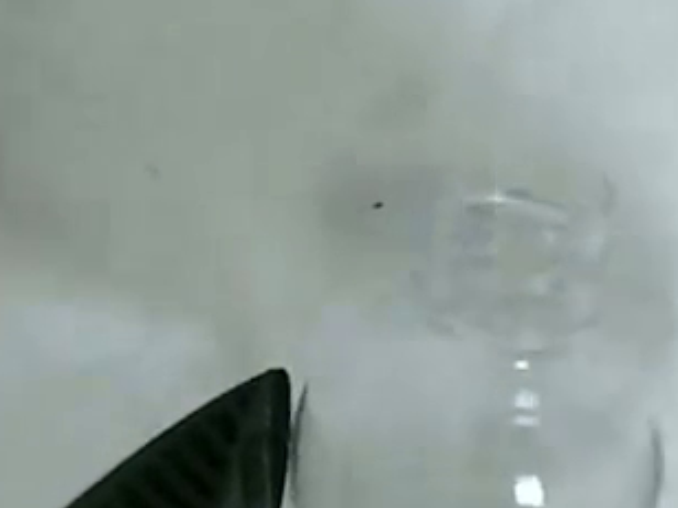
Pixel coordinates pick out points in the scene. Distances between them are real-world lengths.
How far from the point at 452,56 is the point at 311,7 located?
1.7 centimetres

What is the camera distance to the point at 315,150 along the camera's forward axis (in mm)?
122

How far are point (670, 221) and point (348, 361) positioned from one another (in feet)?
0.15

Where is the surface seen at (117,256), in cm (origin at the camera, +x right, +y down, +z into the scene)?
(-2.9, 0.0, 13.1)

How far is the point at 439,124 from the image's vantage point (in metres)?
0.12

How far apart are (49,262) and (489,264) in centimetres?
5.8

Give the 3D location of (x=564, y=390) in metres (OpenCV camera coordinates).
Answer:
(0.030, 0.018, 0.132)

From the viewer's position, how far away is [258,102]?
12.1cm

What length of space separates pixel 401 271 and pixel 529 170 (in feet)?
0.07

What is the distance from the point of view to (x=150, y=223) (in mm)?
128

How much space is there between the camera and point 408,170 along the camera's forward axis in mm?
122

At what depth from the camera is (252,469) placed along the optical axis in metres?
0.12

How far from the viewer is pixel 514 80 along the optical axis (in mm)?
116

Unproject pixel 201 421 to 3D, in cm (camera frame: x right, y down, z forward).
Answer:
(-1.7, 2.0, 11.9)

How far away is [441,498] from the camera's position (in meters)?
0.14

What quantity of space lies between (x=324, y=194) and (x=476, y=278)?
0.87 inches

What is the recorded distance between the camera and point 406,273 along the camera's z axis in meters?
0.13

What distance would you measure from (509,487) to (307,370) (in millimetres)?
34
